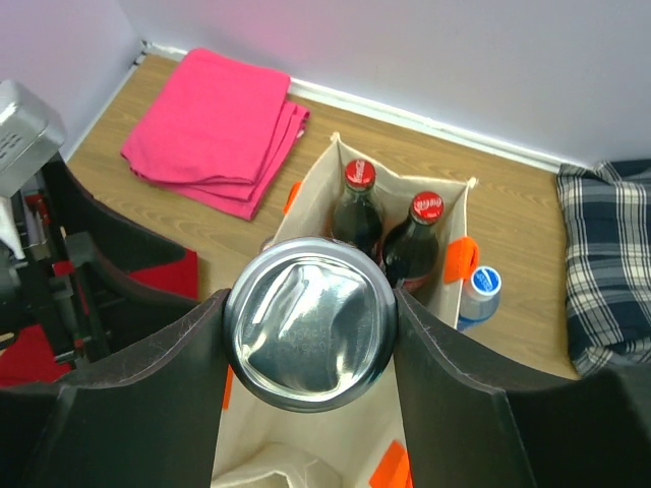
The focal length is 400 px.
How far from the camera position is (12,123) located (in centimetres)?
16.6

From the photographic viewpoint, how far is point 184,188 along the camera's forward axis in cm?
67.1

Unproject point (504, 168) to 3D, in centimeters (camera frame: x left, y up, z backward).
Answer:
(-29.6, 13.1, -66.9)

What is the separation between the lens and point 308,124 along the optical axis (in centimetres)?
71.9

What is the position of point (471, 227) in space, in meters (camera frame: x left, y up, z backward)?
(-0.226, 0.030, -0.631)

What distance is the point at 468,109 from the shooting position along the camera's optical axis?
0.661 metres

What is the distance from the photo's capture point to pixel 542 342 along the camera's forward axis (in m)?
0.561

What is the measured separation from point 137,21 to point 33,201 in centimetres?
74.9

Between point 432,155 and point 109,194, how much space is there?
0.560 m

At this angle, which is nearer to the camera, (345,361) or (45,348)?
(345,361)

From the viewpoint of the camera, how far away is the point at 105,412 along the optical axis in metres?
0.058

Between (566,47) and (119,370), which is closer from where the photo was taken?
(119,370)

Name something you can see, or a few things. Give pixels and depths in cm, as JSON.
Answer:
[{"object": "plaid cloth", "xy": [600, 264], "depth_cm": 56.1}, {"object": "capped bottle", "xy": [483, 291], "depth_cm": 38.2}]

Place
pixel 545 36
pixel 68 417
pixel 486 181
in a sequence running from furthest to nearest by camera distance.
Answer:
1. pixel 486 181
2. pixel 545 36
3. pixel 68 417

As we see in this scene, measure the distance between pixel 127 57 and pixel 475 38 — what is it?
0.685 meters

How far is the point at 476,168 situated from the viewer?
0.671 m

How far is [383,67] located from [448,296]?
45.6cm

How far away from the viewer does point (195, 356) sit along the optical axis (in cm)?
9.7
